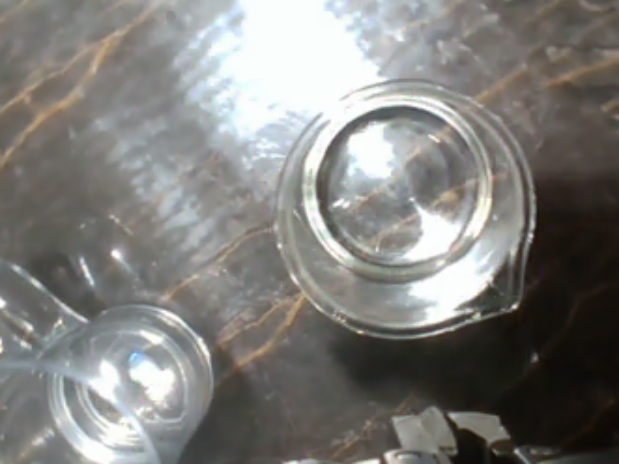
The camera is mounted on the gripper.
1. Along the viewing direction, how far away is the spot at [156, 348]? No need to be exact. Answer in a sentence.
The distance from the camera to the spot at [156, 348] is 0.37 meters.
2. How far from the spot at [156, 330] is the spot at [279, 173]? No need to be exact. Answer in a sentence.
Measured in 3D, the distance from the spot at [279, 173] to the spot at [156, 330] is 0.09 meters.
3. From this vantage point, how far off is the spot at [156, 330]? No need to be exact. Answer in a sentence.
Relative to the camera, the spot at [156, 330] sits at a depth of 0.38 meters.
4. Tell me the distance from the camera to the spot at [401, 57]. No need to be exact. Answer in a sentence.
The spot at [401, 57] sits 0.38 meters from the camera.
